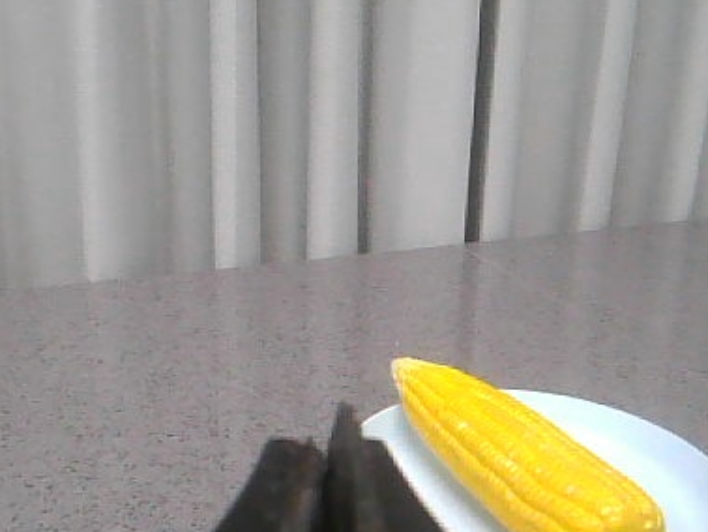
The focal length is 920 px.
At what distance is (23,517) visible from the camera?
42.3 centimetres

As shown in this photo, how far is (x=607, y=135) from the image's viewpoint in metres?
0.907

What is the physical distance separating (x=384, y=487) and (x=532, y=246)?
79.4 cm

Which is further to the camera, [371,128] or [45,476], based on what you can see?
[371,128]

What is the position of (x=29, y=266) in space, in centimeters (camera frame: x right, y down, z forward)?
(-26.5, 0.1, 74.5)

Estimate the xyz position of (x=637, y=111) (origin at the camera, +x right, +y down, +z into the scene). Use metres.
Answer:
(0.281, -0.153, 0.928)

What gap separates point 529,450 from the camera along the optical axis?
40.7 centimetres

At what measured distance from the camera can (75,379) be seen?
57.0 cm

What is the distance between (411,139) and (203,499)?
475mm

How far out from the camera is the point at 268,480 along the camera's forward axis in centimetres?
10.2

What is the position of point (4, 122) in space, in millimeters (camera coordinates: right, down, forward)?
(-270, -111, 711)

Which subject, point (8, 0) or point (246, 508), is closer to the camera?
point (246, 508)

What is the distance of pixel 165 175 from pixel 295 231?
12.7 cm

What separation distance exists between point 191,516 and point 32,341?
255 millimetres

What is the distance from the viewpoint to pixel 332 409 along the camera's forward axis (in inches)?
21.13

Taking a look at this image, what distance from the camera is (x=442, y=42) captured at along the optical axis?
0.815 meters

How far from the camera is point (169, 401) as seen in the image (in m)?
0.544

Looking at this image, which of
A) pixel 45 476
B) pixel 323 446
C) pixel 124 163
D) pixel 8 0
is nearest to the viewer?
pixel 45 476

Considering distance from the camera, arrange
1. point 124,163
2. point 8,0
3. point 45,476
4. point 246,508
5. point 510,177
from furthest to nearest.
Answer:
point 510,177
point 124,163
point 8,0
point 45,476
point 246,508

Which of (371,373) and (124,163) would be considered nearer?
(371,373)

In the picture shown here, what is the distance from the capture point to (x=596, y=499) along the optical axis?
1.219ft

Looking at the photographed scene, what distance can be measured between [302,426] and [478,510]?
123 mm

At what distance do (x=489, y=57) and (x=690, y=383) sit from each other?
381 millimetres
